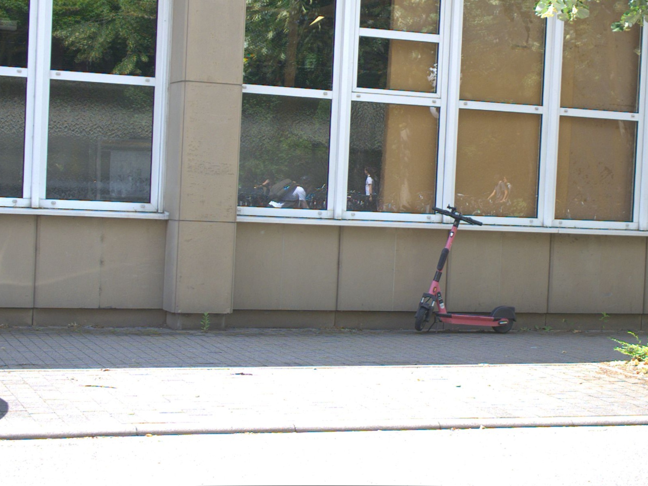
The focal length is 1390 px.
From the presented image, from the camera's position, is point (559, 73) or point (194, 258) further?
point (559, 73)

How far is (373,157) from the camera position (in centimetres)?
1482

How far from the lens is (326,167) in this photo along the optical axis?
14.5 m

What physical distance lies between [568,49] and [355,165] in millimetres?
2620

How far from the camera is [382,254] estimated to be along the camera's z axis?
1351 centimetres

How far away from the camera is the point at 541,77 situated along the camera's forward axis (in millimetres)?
14305

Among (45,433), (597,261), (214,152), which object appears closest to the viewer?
(45,433)

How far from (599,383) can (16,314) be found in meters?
5.07

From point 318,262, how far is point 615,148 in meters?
3.61

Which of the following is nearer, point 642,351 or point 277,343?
point 277,343

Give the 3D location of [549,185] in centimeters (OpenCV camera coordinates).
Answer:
(233, -59, 1436)

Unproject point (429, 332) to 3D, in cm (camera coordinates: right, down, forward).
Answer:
(102, 86, 1338)

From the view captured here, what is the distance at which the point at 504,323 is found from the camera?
13632 millimetres

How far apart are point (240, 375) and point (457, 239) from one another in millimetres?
3584

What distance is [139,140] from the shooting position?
14.5 metres

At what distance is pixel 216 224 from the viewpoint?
1251 centimetres

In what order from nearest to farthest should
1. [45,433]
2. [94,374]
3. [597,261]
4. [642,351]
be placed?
1. [45,433]
2. [94,374]
3. [642,351]
4. [597,261]

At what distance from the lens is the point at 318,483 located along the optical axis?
732 cm

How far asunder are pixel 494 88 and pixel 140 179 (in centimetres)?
369

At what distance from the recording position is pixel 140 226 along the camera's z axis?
12589 millimetres

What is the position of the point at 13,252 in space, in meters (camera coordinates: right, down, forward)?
(-2.73, 0.08, 12.17)

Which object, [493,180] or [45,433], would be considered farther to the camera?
[493,180]

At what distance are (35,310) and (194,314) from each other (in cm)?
141
